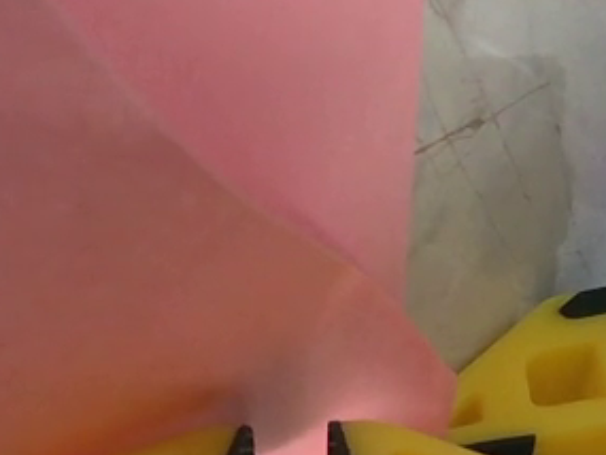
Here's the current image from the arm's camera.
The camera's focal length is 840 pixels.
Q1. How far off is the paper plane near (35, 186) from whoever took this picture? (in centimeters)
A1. It's 6 cm away.

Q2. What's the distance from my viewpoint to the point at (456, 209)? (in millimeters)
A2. About 105 mm from the camera.

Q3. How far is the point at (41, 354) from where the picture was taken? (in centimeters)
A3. Somewhere near 7 cm.

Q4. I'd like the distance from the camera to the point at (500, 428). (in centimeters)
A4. 11 cm from the camera.

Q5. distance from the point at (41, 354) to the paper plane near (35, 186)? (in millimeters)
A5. Looks like 16 mm.

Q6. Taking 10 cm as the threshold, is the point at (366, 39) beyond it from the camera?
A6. no

